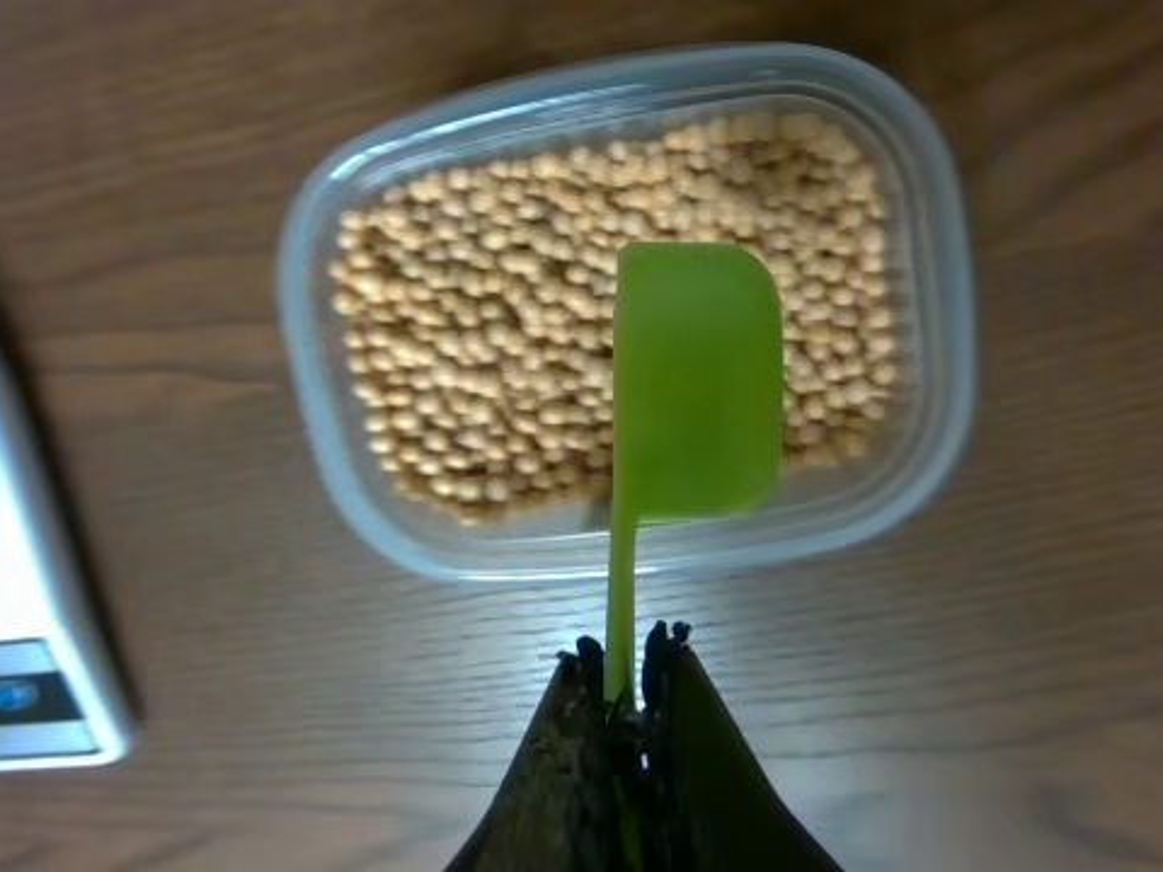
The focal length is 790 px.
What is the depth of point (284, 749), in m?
0.314
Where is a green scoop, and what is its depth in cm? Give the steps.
Position in the image: (696, 376)
Edges: (615, 472), (777, 476)
Span in pixels = sqrt((777 - 615)^2 + (476 - 472)^2) = 162 px
Physical span ≈ 2.3 cm
Depth = focal length * physical span / span in pixels = 790 * 2.3 / 162 = 11.2 cm
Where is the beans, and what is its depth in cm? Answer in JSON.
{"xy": [473, 340], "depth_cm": 20.6}
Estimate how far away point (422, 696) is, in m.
0.299
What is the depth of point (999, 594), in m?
0.257
